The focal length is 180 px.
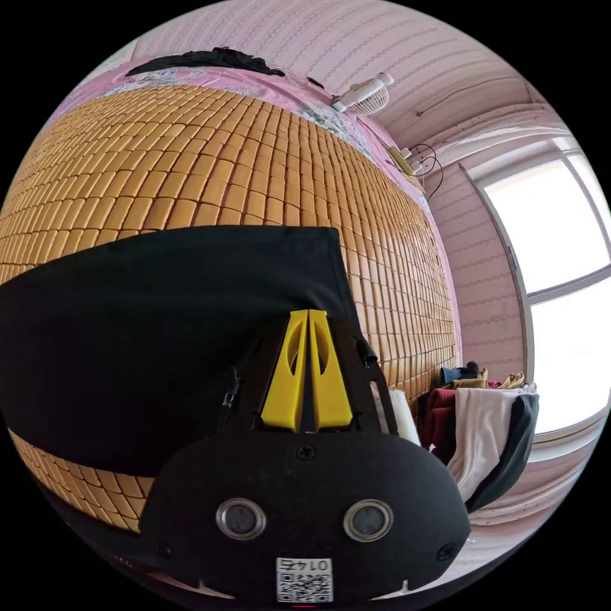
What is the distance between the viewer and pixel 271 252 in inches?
6.82

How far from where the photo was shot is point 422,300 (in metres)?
0.38

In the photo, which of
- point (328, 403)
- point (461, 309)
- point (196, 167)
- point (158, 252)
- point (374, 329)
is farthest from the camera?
point (461, 309)

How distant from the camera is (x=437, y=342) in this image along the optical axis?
405mm

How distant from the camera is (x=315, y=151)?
10.87 inches

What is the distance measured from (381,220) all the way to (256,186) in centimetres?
27.3

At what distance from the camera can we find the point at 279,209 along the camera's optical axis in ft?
0.65

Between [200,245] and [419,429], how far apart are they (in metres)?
0.45

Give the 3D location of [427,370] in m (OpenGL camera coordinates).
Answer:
(0.270, -0.131, -0.335)

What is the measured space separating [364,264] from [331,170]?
0.672ft

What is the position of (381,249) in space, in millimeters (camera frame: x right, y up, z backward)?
(140, 117, -309)

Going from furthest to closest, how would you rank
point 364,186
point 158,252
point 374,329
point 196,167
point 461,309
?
point 461,309
point 364,186
point 374,329
point 196,167
point 158,252

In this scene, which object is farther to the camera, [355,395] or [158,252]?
[158,252]

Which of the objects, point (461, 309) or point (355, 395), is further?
point (461, 309)

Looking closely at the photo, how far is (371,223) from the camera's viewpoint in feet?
1.01

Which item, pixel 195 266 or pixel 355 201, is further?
pixel 355 201

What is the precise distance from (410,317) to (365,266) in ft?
0.50

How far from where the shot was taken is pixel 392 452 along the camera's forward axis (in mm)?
41

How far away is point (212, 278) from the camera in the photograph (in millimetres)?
138

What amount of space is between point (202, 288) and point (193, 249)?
0.123 feet

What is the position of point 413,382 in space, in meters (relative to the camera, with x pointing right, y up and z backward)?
(0.203, -0.135, -0.291)

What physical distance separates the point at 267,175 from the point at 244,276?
160 mm

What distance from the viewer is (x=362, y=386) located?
69mm
